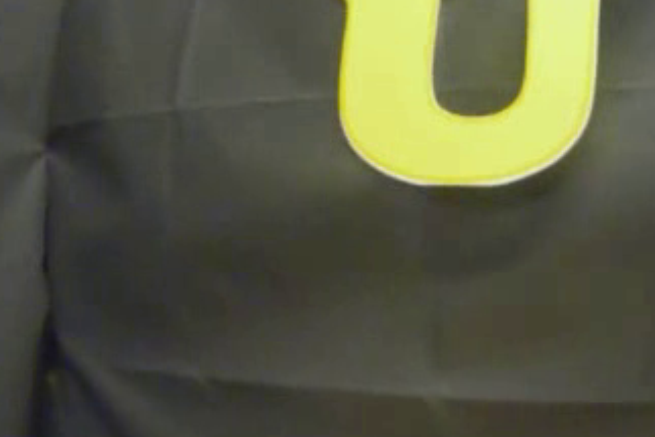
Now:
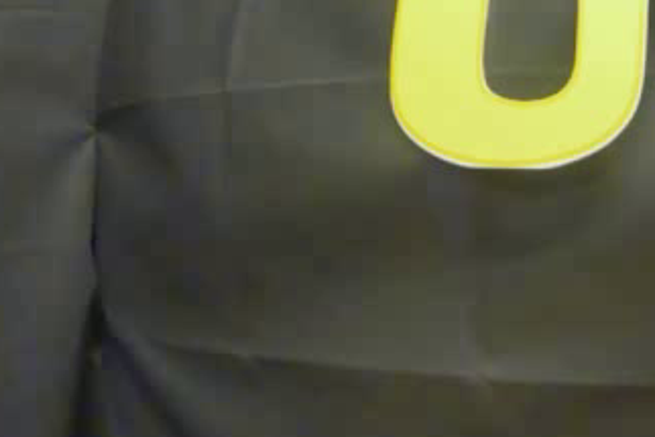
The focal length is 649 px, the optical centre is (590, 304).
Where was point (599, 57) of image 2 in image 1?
[548, 71]
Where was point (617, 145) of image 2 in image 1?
[568, 160]
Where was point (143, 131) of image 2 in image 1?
[94, 149]
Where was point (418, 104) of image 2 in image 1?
[367, 121]
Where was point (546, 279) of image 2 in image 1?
[498, 296]
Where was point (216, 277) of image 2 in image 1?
[169, 298]
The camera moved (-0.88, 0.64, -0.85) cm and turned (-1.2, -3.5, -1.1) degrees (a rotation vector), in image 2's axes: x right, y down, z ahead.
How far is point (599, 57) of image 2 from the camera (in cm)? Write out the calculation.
Match in image 1: (548, 71)
Lens distortion: too large to triangulate
Depth ≈ 67.9 cm
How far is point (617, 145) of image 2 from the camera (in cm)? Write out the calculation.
Match in image 1: (568, 160)
Lens distortion: too large to triangulate
Depth ≈ 69.1 cm
